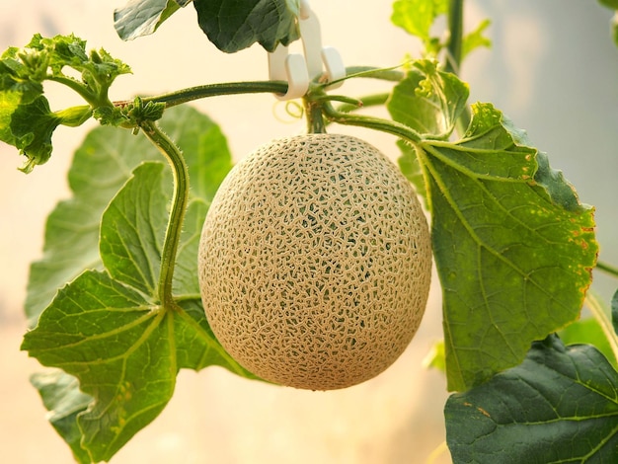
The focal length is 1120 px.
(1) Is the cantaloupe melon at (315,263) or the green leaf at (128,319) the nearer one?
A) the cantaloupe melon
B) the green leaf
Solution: A
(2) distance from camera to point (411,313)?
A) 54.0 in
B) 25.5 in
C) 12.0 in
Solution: B
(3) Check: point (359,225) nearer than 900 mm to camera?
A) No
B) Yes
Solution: B
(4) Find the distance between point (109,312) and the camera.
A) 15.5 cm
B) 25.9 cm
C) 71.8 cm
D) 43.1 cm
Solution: C
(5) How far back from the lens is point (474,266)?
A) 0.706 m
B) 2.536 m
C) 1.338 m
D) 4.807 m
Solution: A
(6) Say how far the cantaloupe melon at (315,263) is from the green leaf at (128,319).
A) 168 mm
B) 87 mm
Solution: A
